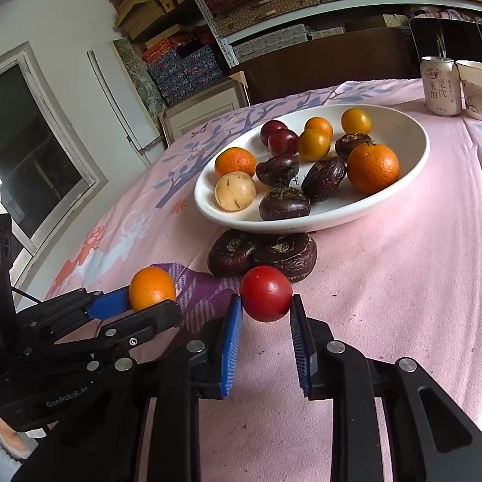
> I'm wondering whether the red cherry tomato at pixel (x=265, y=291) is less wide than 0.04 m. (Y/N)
Y
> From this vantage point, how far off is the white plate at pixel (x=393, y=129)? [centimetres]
22.8 cm
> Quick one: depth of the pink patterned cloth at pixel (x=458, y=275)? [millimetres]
115 mm
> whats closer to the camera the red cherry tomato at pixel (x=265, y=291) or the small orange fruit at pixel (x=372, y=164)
the red cherry tomato
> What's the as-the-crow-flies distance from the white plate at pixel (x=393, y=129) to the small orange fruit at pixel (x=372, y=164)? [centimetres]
12.1 cm
